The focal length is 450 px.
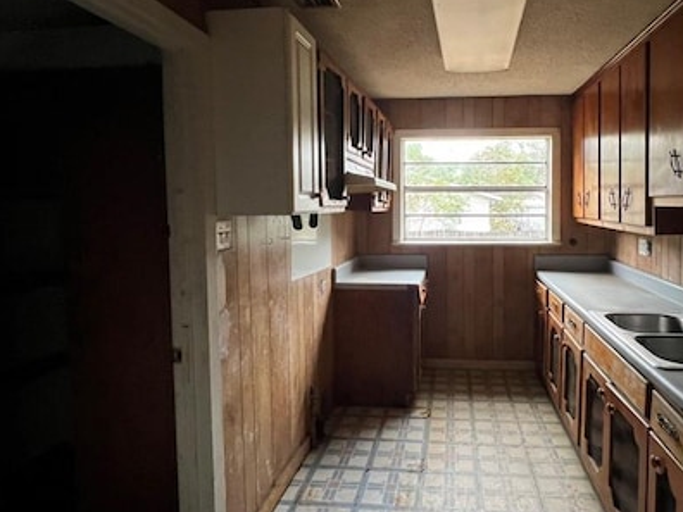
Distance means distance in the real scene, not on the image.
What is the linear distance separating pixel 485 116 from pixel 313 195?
97.3 inches

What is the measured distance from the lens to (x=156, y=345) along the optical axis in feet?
6.32

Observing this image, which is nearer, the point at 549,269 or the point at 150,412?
the point at 150,412

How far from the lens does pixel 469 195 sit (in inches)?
151

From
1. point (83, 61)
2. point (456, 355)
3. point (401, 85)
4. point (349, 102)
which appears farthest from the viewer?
point (456, 355)

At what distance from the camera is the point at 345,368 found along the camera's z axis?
3346 mm

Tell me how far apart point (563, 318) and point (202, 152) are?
222 cm

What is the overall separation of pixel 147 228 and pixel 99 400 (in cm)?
71

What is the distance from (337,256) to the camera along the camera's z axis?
346cm

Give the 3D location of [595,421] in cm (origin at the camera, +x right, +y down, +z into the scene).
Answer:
(122, 79, 203)

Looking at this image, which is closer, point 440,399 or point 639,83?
point 639,83

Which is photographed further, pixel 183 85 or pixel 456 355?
pixel 456 355

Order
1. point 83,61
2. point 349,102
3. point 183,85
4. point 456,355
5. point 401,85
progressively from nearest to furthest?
point 183,85
point 83,61
point 349,102
point 401,85
point 456,355

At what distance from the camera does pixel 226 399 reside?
1846mm

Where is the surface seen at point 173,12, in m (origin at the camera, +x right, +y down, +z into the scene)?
(-0.49, -0.74, 1.42)

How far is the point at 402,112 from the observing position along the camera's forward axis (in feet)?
12.5

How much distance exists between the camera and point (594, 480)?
204cm

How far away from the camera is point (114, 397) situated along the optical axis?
199 cm

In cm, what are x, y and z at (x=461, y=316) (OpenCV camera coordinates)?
(106, 52, 384)

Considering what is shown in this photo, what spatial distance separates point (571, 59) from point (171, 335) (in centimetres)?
258

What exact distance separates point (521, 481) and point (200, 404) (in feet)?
5.34

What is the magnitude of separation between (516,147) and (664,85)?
199 centimetres

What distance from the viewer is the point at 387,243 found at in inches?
156
